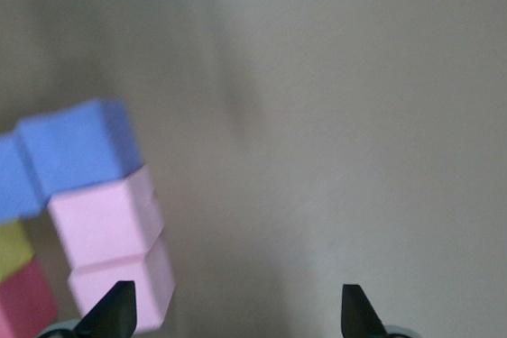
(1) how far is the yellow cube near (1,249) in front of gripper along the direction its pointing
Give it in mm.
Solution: ~127 millimetres
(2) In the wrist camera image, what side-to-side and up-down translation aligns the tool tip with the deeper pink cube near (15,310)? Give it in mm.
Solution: 195 millimetres left, 66 millimetres down
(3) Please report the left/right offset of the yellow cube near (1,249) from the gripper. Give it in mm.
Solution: 210 millimetres left
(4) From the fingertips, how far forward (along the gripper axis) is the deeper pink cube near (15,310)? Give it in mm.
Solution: ~119 millimetres
